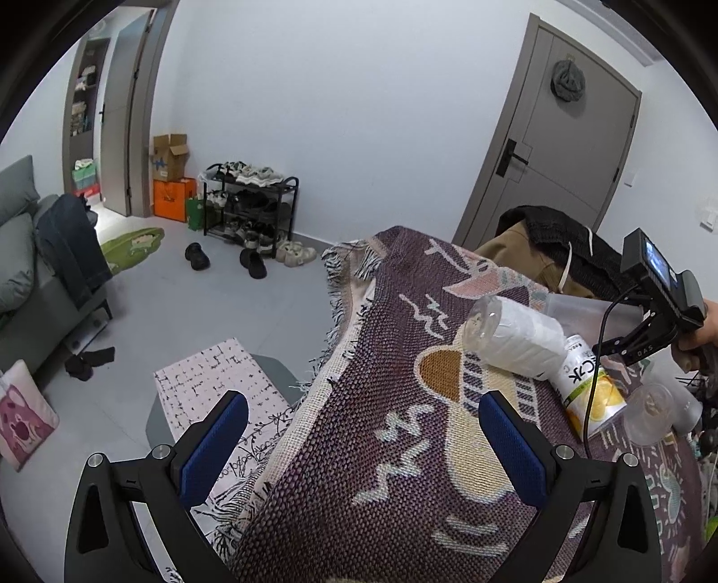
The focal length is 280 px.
Looking at this photo, is the surface at (300,258) farther from the camera than the surface at (407,120)? Yes.
Please report the distance between the lens and the surface at (403,220). Tell me briefly. It's about 5.3 feet away.
Is the surface at (549,132) at less than 2 feet from the camera? No.
When you look at this picture and think about how far things are from the camera, which would you say is nearer, the surface at (463,309) or the surface at (489,178)? Tell me briefly. The surface at (463,309), it seems.
How far into the scene is the surface at (206,251), counting from the camera? Tell me briefly. The depth is 5.2 feet.
How far would I have to move to get from the surface at (300,258) to the surface at (463,309) in a straight line? Tell me briefly. I get 4.8 feet.
how far is the surface at (549,132) from the surface at (489,178) in real life
Tell me briefly. Somewhere around 1.7 feet.
